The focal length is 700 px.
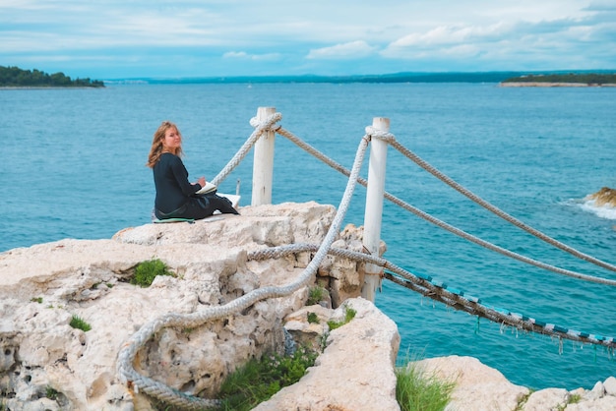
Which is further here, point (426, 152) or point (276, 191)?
point (426, 152)

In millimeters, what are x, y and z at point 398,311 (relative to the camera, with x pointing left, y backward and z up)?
(-1907, -14828, -2240)

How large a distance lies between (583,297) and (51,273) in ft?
43.4

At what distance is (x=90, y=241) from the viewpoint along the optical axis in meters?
6.46

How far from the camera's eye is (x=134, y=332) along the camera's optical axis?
471 centimetres

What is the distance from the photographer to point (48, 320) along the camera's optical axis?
4914 mm

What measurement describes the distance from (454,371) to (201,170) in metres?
27.7

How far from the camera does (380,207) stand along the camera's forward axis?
8453 mm

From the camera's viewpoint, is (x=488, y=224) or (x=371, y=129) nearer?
(x=371, y=129)

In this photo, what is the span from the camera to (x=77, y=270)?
551 cm

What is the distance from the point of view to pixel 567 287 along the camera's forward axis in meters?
16.5

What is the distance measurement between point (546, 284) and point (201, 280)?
1303 centimetres

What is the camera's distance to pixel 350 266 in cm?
812

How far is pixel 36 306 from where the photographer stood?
506 cm

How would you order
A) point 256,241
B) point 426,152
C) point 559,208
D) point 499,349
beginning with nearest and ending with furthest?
point 256,241 < point 499,349 < point 559,208 < point 426,152

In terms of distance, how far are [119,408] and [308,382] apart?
144cm

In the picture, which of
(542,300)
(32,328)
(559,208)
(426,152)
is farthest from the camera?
(426,152)

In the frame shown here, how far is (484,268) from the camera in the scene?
58.2 ft

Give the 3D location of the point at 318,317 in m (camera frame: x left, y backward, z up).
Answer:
(-0.10, -6.64, -1.06)

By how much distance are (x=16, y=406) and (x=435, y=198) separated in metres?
23.8

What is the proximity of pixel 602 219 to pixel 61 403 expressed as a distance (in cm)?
2232

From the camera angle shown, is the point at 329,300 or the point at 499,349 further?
the point at 499,349

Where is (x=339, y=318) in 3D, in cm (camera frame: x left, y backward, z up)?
(-30, -649, -104)
